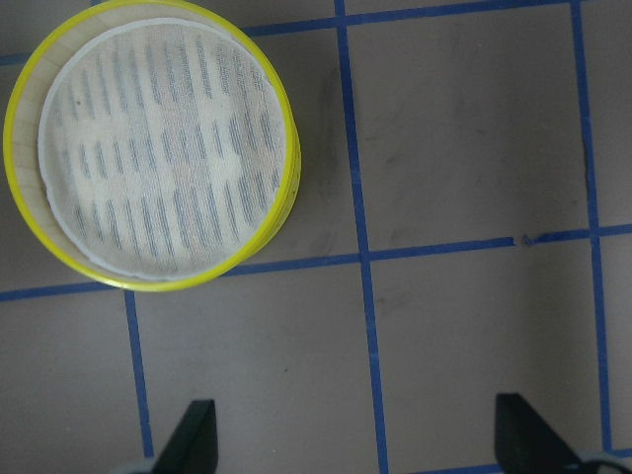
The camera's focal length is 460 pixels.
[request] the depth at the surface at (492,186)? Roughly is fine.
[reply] The depth is 0.47 m.
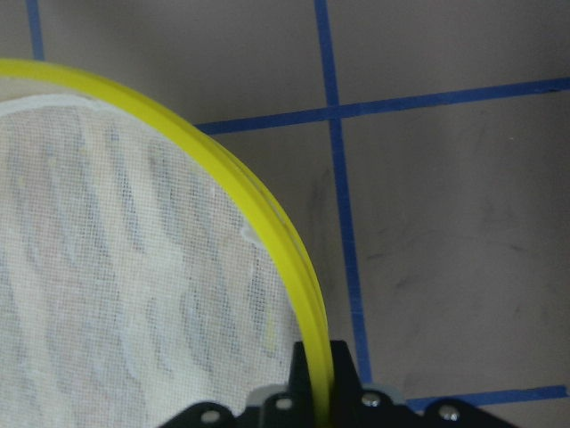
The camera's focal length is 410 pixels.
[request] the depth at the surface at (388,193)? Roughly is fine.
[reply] The depth is 0.33 m.
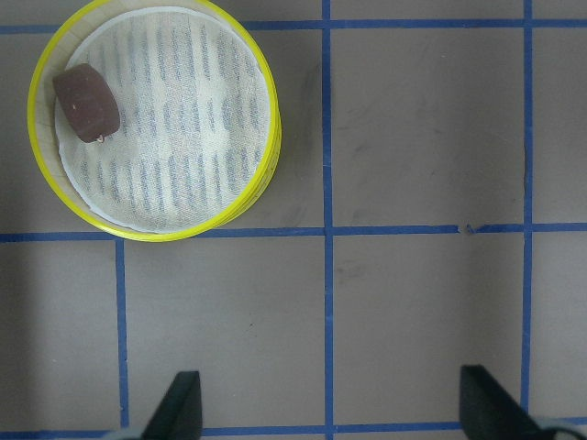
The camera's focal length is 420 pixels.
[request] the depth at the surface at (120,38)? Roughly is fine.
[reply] The depth is 0.40 m.
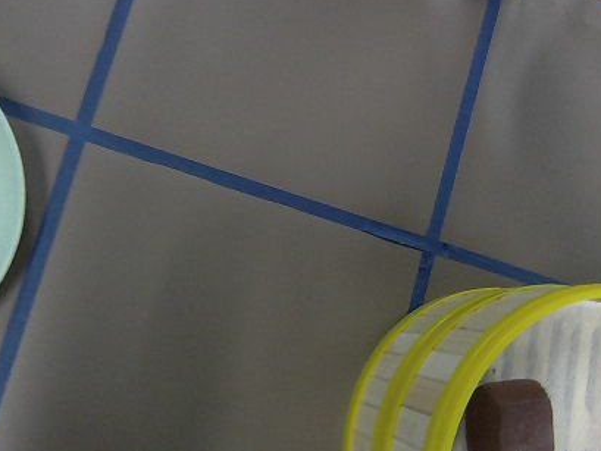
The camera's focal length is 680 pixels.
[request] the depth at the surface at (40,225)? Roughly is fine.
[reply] The depth is 0.41 m.
